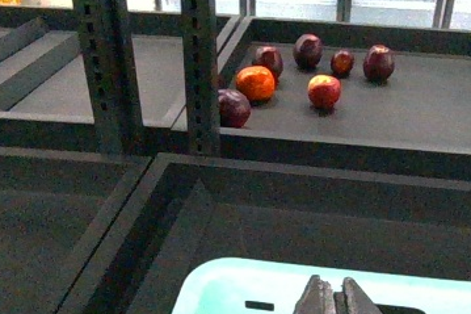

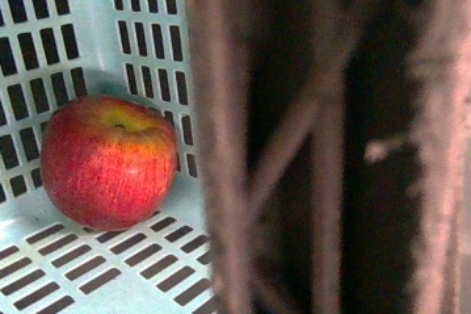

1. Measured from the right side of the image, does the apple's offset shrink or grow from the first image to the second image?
Grow.
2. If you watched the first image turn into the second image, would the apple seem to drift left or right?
Left.
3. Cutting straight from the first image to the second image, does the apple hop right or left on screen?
Left.
